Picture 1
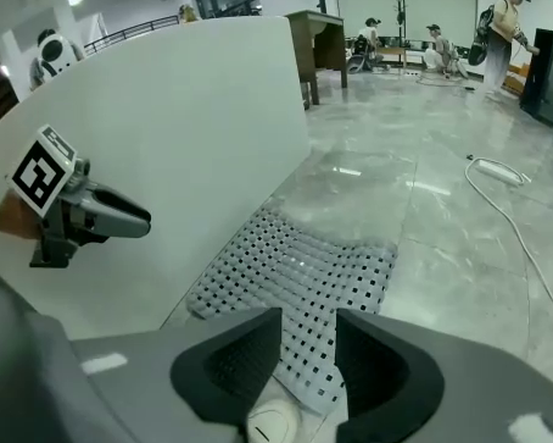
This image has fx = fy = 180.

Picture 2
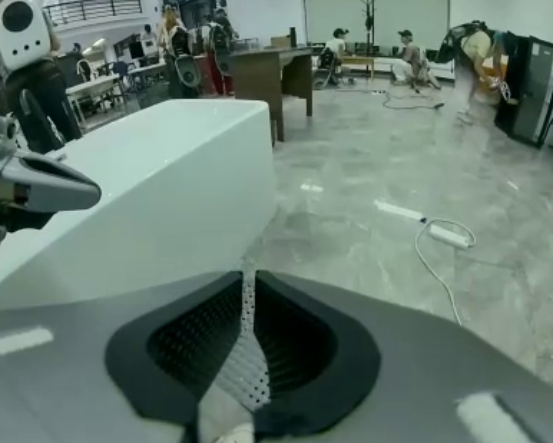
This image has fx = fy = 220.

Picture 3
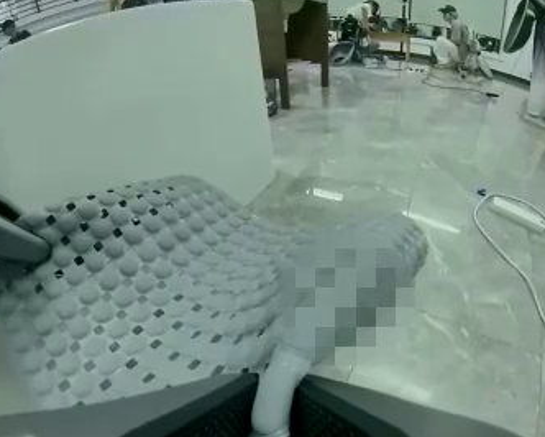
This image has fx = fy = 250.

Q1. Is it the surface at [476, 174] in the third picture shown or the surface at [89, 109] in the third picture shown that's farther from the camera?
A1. It's the surface at [476, 174] in the third picture shown.

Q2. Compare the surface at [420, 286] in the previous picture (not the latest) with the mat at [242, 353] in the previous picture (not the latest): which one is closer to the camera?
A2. The mat at [242, 353] in the previous picture (not the latest) is nearer the lens.

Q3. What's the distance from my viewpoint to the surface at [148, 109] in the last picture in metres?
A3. Around 0.423 meters.

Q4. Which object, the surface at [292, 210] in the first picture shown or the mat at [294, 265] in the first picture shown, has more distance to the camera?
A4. The surface at [292, 210] in the first picture shown sits farther back.

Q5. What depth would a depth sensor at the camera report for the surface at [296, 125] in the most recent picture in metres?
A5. It's roughly 1.296 meters from the lens.

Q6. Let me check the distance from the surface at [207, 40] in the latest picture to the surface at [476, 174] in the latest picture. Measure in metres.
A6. Approximately 1.014 meters.

